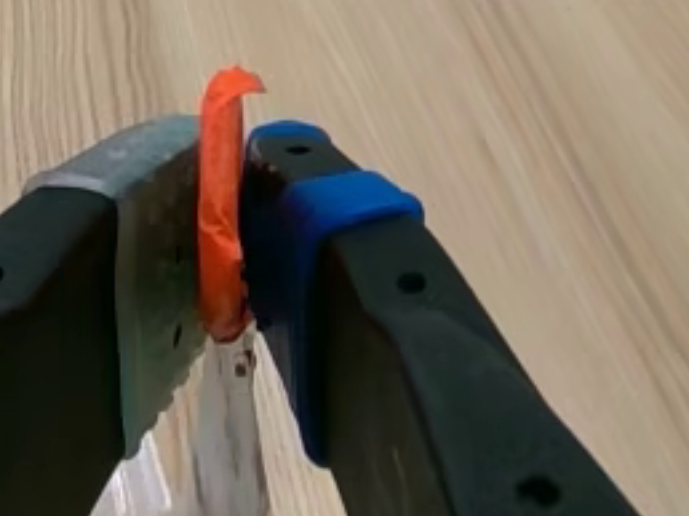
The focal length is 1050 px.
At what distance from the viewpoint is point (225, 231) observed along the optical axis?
11.7 cm

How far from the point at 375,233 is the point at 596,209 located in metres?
0.394

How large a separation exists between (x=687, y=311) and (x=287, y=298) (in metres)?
0.370

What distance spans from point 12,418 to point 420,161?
1.308 feet

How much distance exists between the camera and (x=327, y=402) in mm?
107

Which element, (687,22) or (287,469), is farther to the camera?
(687,22)

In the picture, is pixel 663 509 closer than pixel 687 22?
Yes

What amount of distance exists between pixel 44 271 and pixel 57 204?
1.3 centimetres

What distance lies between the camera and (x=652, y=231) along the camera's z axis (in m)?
0.474

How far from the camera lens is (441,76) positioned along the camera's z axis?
51.5 centimetres

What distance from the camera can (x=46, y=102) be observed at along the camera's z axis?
0.459 metres

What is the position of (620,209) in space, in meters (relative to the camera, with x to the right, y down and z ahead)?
(0.126, -0.023, 0.479)

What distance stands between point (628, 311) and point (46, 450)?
0.378 m

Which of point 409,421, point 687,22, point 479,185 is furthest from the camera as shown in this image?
point 687,22

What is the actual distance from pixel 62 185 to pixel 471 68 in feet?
1.439

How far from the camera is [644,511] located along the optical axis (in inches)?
15.23

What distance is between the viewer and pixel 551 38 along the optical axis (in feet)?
1.801

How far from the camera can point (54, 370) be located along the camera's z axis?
0.093 metres

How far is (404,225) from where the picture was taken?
0.101 m

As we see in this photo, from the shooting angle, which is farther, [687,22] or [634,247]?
[687,22]

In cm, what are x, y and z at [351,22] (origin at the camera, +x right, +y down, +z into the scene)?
(0.3, -12.1, 52.9)

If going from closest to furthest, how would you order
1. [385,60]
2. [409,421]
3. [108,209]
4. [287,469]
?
[409,421] → [108,209] → [287,469] → [385,60]

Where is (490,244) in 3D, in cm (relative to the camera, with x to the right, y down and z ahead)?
(6.2, -0.6, 45.3)
